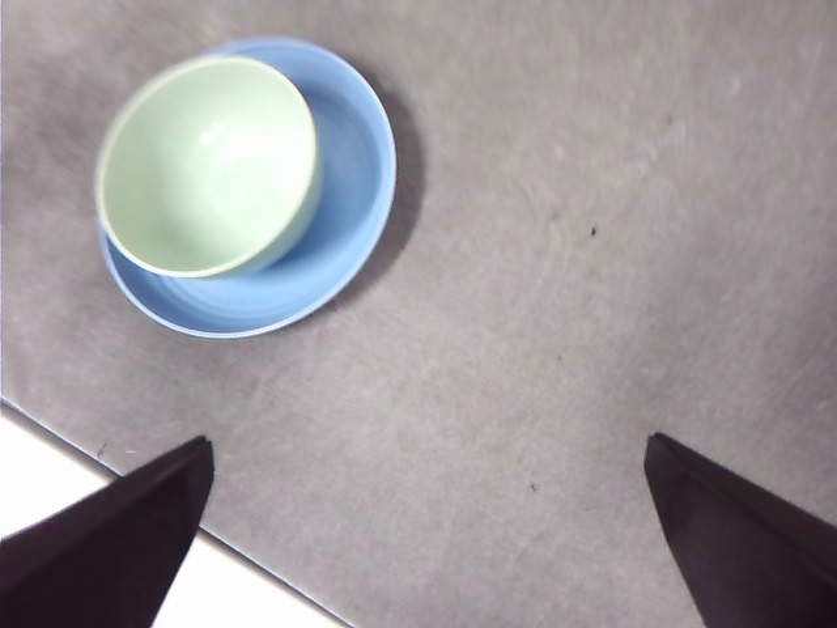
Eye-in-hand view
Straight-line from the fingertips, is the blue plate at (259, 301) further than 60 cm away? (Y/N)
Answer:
N
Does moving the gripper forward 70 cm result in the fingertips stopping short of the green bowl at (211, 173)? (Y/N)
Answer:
N
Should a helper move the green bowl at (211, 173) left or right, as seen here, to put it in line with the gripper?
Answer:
right
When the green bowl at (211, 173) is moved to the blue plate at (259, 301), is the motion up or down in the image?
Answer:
down
